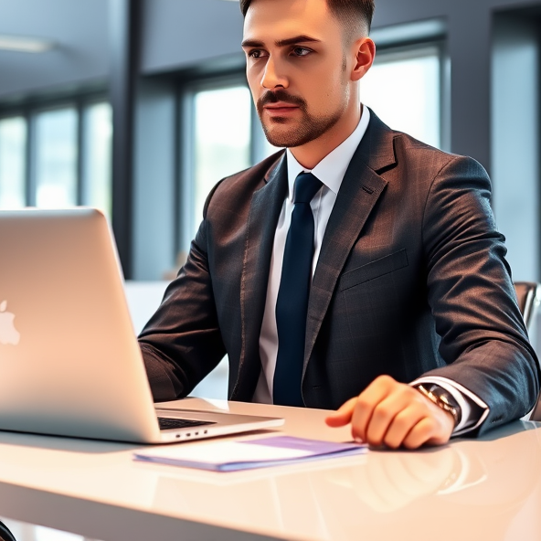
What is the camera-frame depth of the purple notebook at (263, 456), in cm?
113.5
